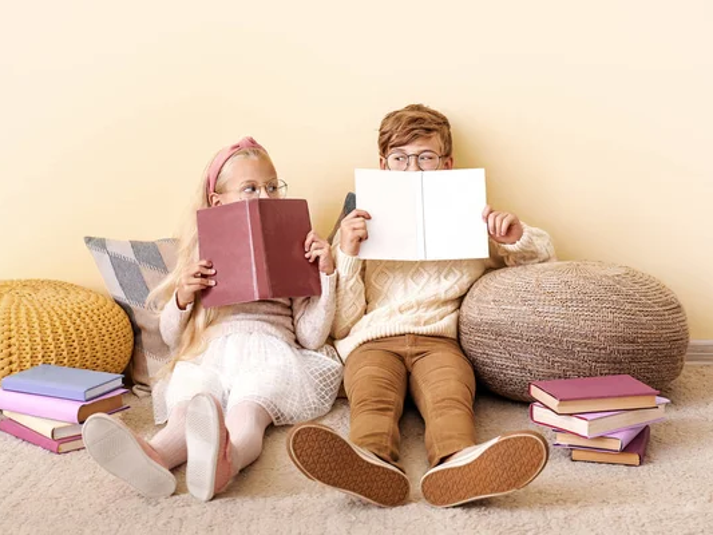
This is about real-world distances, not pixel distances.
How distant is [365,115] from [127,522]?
127 centimetres

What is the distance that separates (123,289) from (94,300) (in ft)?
0.30

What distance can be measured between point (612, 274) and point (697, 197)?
0.56 m

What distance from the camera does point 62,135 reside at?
220cm

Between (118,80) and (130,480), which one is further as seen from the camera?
(118,80)

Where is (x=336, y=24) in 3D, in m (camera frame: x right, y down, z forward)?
(-0.05, -0.64, 2.13)

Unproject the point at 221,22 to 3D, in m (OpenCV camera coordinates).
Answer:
(-0.36, -0.65, 2.15)

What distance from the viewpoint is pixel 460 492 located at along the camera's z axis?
1260 mm

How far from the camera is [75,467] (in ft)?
4.96

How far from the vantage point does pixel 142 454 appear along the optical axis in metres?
1.30

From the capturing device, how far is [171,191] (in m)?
2.20

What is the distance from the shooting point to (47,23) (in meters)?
2.16

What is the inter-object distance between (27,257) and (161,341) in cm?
51

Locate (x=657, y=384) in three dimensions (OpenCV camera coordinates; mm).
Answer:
(653, 254, 1765)

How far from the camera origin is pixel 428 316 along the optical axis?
1896mm

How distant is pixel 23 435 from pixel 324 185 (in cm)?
98

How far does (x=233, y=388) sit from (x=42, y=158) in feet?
3.12

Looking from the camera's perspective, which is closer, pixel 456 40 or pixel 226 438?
pixel 226 438

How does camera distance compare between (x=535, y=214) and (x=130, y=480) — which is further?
(x=535, y=214)

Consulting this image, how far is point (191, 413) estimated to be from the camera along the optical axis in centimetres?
132

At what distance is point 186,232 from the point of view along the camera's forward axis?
6.51 feet
